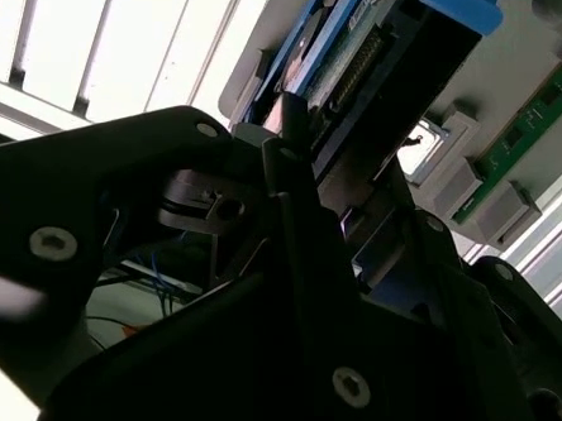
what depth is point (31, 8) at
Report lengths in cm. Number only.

27.2

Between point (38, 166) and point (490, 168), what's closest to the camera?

point (38, 166)

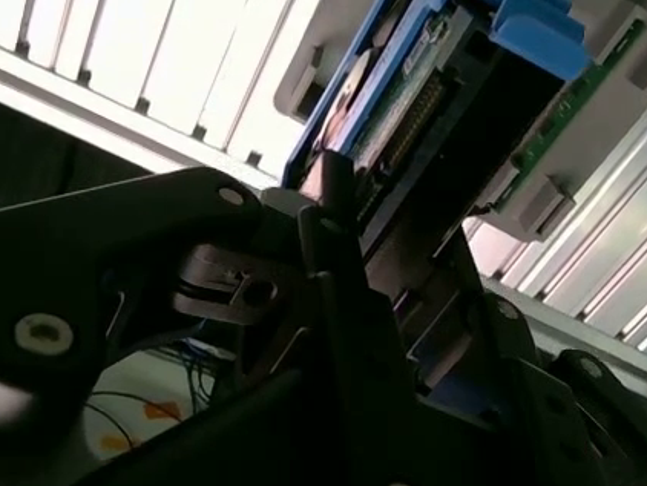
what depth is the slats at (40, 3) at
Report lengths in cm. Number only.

37.2

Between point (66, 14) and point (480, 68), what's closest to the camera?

point (480, 68)

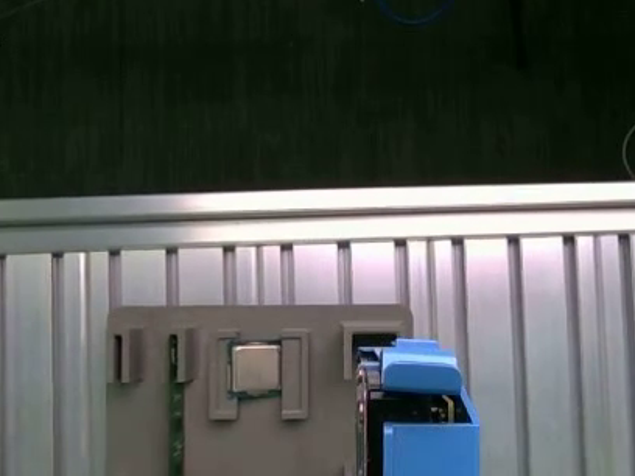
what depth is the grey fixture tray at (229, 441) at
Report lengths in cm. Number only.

40.6

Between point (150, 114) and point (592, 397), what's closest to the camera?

point (592, 397)

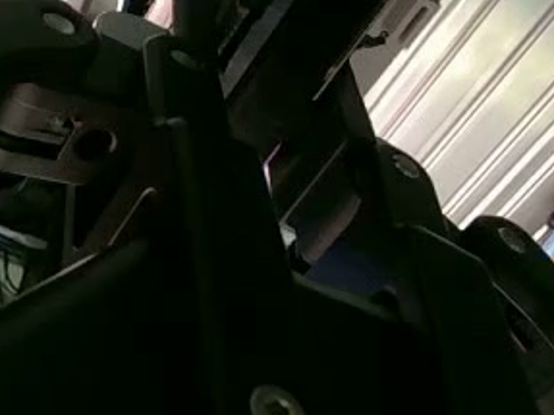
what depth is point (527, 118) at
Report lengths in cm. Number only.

55.2

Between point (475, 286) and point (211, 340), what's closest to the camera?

point (211, 340)

